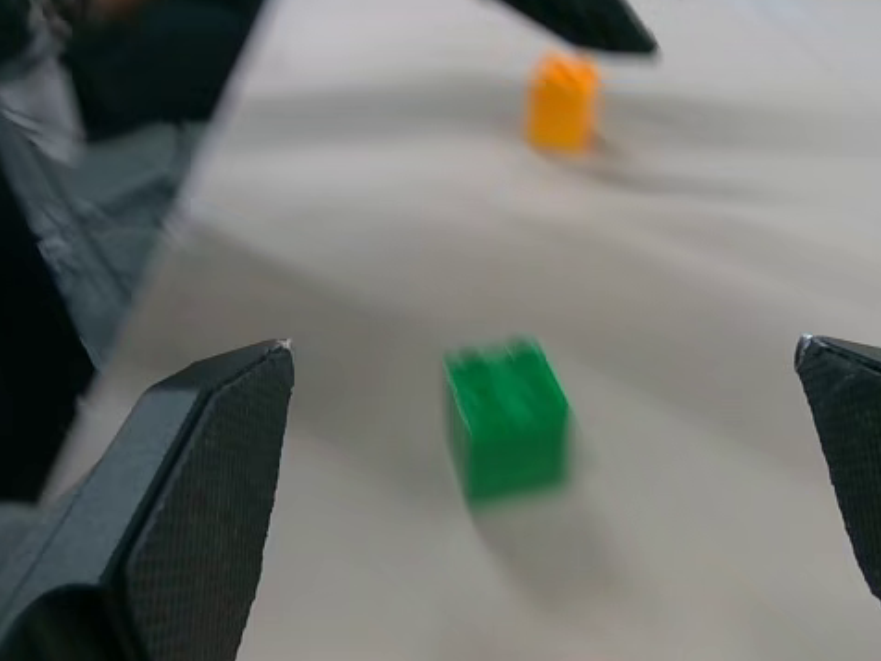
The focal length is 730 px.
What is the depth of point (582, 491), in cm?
22.4
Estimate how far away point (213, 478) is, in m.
0.073
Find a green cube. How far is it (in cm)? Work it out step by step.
Location: (506, 419)
Opposite edges: (491, 347), (526, 493)
Size in pixels = √((526 − 491)² + (493 − 347)²) = 150 px
True size ≈ 4.6 cm
Distance from the camera = focal length × true size ÷ size in pixels = 730 × 4.6 ÷ 150 = 22.4 cm
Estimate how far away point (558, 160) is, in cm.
38.4
